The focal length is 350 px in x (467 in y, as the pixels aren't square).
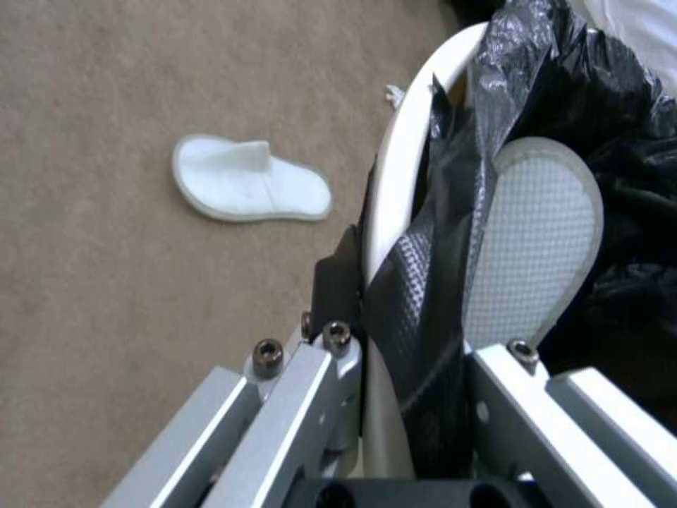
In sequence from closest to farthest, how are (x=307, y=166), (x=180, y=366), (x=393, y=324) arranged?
(x=393, y=324)
(x=180, y=366)
(x=307, y=166)

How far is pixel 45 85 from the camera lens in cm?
43.0

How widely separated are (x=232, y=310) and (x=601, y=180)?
0.419 metres

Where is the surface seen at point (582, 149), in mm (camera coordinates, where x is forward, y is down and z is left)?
(181, -40, -129)

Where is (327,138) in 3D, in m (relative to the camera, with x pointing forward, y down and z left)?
(0.721, -0.175, 0.022)

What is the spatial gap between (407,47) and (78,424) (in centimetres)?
109.5

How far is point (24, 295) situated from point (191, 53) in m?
0.374

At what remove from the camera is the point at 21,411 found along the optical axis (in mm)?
322

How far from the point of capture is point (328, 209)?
0.640 meters

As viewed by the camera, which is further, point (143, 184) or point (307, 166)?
point (307, 166)

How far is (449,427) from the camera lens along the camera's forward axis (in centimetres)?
8.8

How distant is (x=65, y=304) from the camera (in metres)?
0.368

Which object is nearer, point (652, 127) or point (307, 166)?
point (652, 127)

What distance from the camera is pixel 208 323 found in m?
0.450

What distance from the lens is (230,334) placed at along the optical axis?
18.20 inches

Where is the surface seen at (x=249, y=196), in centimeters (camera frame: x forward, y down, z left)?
(53.1, -6.2, 13.6)

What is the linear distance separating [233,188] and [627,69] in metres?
0.459

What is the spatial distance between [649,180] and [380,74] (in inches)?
33.01

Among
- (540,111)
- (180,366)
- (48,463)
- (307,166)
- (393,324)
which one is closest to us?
(393,324)

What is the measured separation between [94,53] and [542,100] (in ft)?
1.847

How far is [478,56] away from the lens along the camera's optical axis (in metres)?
0.135

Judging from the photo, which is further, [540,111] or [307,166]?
[307,166]

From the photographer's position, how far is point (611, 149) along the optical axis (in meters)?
0.178
